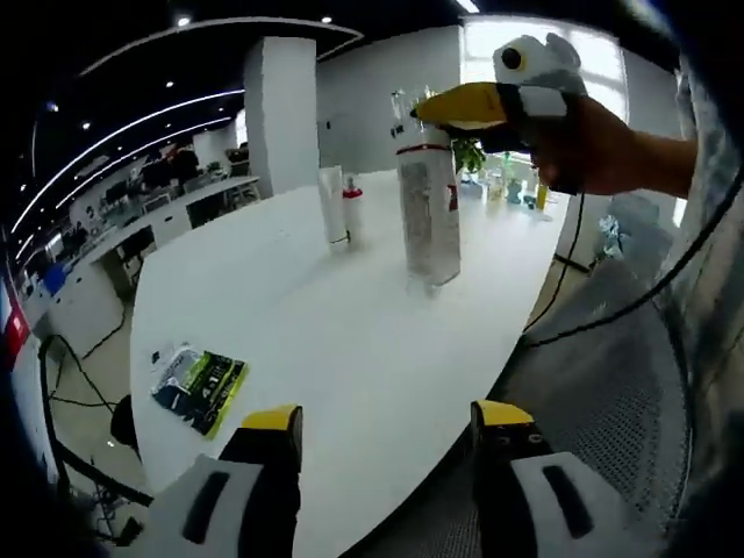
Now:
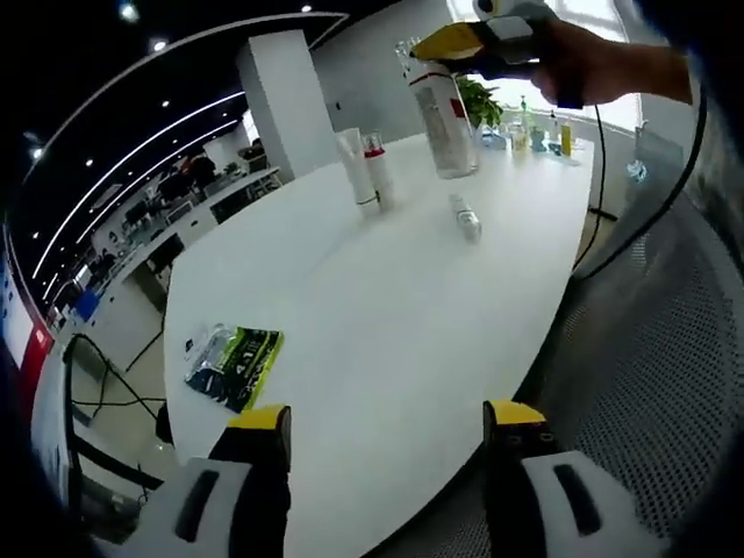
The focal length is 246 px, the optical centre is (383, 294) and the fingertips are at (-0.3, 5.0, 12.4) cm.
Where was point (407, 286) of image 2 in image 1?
[366, 333]
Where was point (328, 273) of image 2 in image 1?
[293, 309]
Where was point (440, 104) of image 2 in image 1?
[432, 190]
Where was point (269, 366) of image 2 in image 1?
[233, 394]
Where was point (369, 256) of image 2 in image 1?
[333, 297]
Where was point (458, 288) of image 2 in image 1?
[414, 341]
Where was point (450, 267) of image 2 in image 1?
[408, 319]
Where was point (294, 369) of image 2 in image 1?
[258, 398]
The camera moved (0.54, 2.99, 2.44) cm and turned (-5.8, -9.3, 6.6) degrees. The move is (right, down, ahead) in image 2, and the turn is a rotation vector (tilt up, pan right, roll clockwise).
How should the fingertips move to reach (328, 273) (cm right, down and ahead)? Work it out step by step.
In image 1: (293, 309)
Lens distortion: too large to triangulate
Depth: about 36.0 cm
Right of the camera: about -8.2 cm
Down from the camera: about -3.1 cm
From the fingertips = (right, down, depth) - fingertips = (-8.2, -3.1, 36.0) - (-0.3, 5.0, 12.4) = (-7.9, -8.1, 23.6) cm
Would the fingertips close on that exact spot? no
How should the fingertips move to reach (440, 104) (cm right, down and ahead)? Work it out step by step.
In image 1: (432, 190)
Lens distortion: too large to triangulate
Depth: about 13.1 cm
Right of the camera: about 4.0 cm
Down from the camera: about -13.4 cm
From the fingertips = (right, down, depth) - fingertips = (4.0, -13.4, 13.1) - (-0.3, 5.0, 12.4) = (4.3, -18.4, 0.7) cm
Would the fingertips close on that exact spot? no
